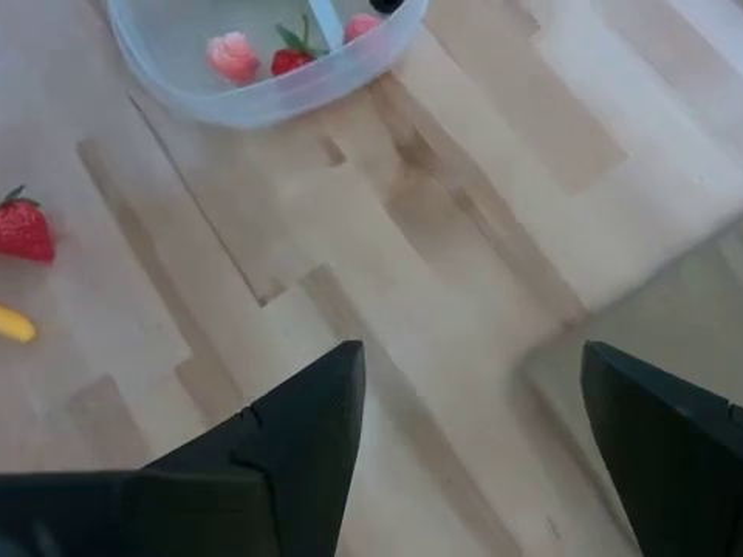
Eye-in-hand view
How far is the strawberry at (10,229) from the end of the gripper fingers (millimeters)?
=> About 292 mm
